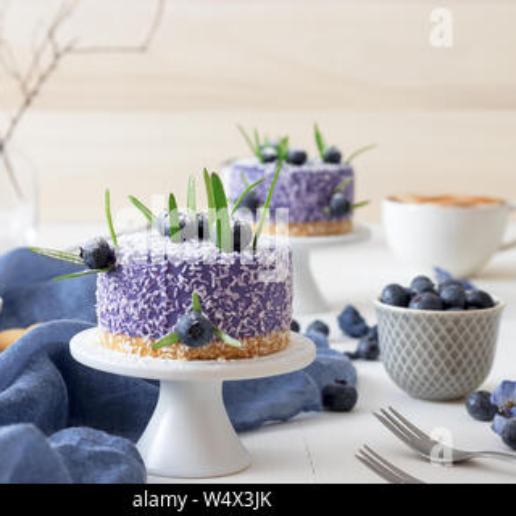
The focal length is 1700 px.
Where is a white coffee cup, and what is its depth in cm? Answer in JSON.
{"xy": [452, 233], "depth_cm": 114.8}
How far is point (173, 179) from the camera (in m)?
1.544
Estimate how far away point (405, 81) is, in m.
1.528
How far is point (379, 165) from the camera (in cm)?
154.4
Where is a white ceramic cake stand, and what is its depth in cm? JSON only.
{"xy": [191, 405], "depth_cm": 76.0}
